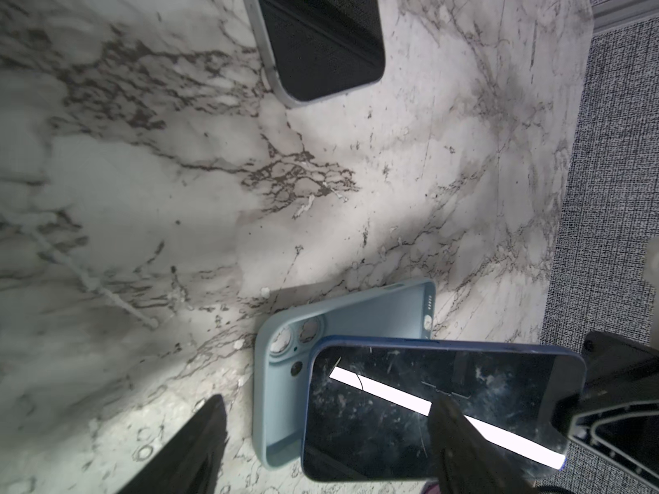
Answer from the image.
In camera coordinates, the surface at 393,89 has a depth of 6.6 inches.
The camera's distance to the surface at 250,229 comes out to 4.7 inches.
Going straight from the surface at 455,20 to the surface at 226,255 covers 8.8 inches.
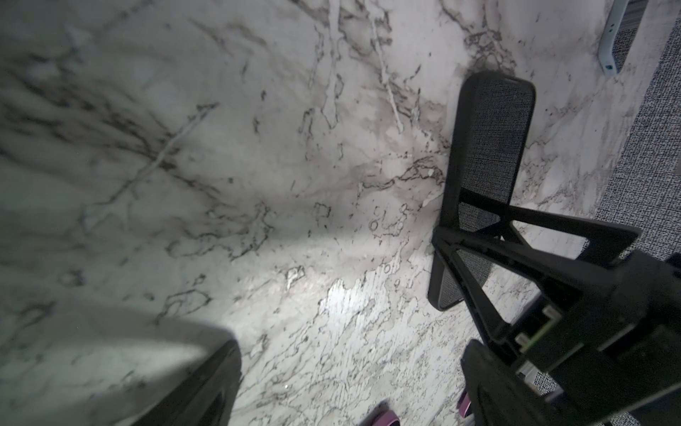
In camera coordinates, the surface at 291,38 has a depth of 3.1 inches.
The camera's distance to the surface at 229,225 comes out to 3.2 inches.
Going straight from the surface at 242,211 to the surface at 596,79 covers 15.6 inches.
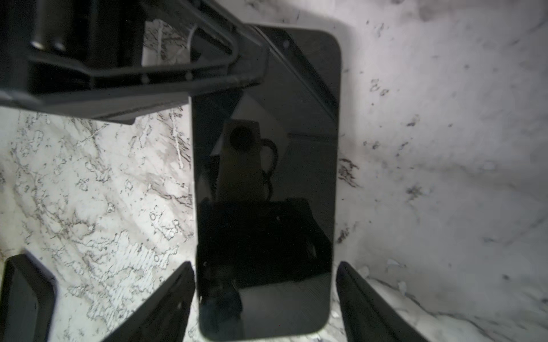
In camera coordinates, the surface at 372,95 has a depth of 3.9 inches.
The camera's distance to the surface at 58,236 comes out to 7.4 inches.
Going straight from the surface at 393,313 to the surface at 101,170 covers 8.4 inches.
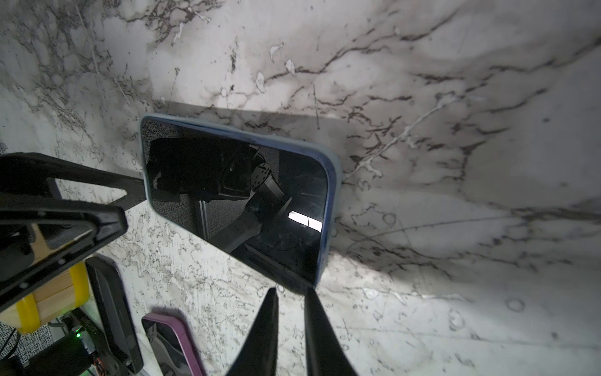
In camera coordinates, the surface at 500,141 has a depth of 2.9 inches.
The camera's distance to the surface at 95,163 comes out to 8.8 inches.
Going straight from the surface at 261,363 to the surface at 136,156 covers 7.5 inches.
